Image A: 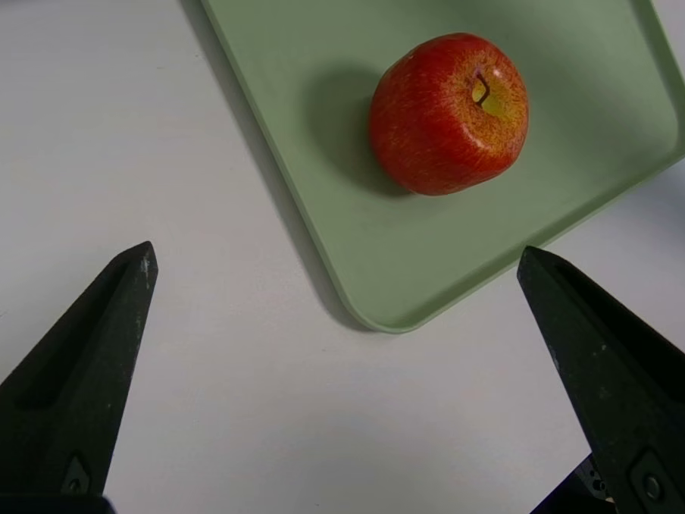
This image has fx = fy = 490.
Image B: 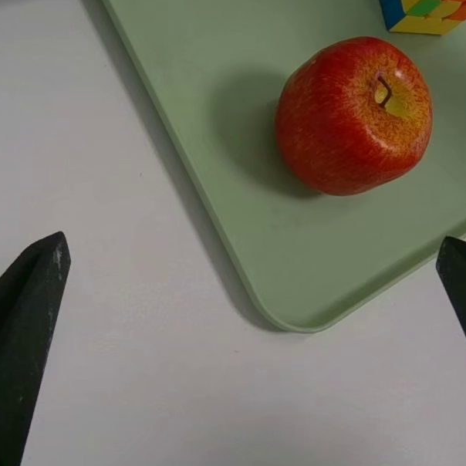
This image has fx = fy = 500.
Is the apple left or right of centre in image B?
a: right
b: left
a
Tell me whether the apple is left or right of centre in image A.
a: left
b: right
b
